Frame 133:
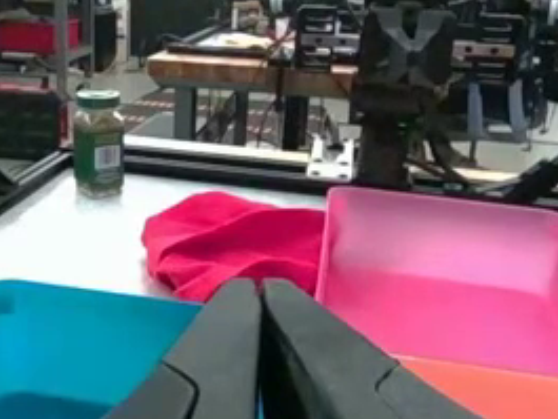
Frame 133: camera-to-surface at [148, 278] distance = 54.1 cm
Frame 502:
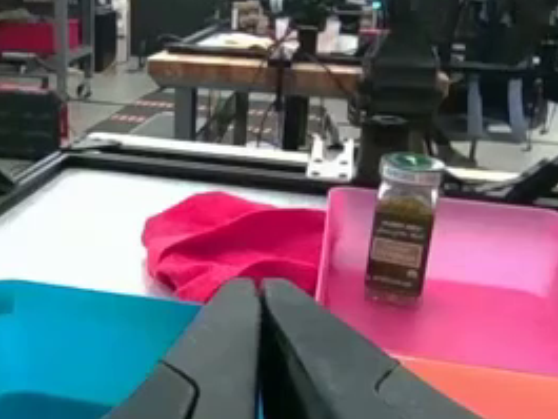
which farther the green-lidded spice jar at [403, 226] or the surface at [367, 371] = the green-lidded spice jar at [403, 226]
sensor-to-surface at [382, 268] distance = 52.1 cm
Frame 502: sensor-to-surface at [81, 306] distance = 39.1 cm
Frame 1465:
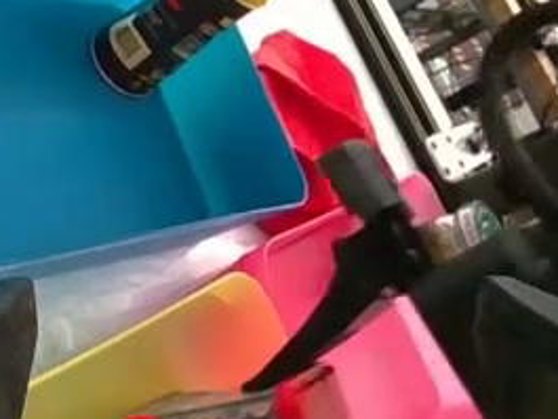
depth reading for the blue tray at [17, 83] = 35.0 cm
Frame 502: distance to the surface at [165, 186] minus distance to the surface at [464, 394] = 42.4 cm
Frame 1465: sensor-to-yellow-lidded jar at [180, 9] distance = 37.0 cm
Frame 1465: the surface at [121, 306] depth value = 34.7 cm
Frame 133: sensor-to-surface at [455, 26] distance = 55.1 cm
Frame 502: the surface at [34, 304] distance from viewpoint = 39.5 cm
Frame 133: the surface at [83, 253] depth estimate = 57.3 cm
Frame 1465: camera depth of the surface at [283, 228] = 47.4 cm
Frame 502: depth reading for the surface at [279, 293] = 9.9 cm
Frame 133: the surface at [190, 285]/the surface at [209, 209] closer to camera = the surface at [190, 285]
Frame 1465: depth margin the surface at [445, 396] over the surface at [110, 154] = 18.4 cm
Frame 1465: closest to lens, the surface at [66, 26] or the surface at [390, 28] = the surface at [66, 26]
